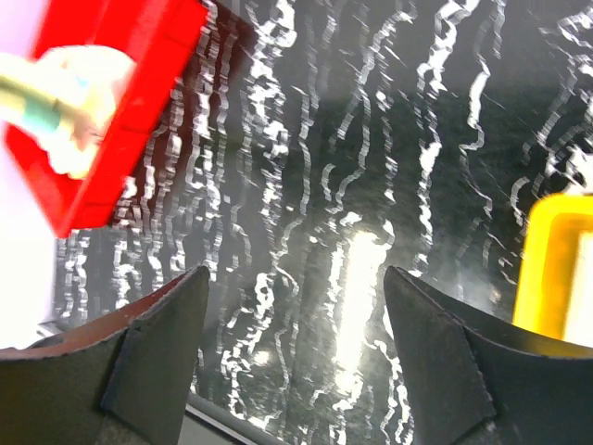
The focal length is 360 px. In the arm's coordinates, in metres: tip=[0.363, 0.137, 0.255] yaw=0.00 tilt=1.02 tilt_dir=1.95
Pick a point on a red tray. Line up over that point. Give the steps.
Red tray: pixel (155, 31)
Going straight down, the gripper lands at: (427, 253)
Offset right in the picture ~ -0.307 m
Offset up in the picture ~ 0.280 m
Picture right, in the arm's axes = (cos(yaw), sin(yaw)) = (cos(0.00), sin(0.00)) = (1.000, 0.000)
Picture up, in the arm's axes = (-sin(yaw), cos(yaw)) = (0.000, 1.000)
Move = offset right * picture right + offset up * picture up = -0.307 * (1.000, 0.000) + 0.280 * (0.000, 1.000) = (-0.307, 0.280) m
Goal = tip + move = (0.363, 0.137) + (-0.307, 0.280) = (0.056, 0.417) m
Distance to move = sqrt((-0.307)**2 + 0.280**2) = 0.416 m
Lined up to begin with (within 0.02 m)? 0.416 >= 0.02, so no
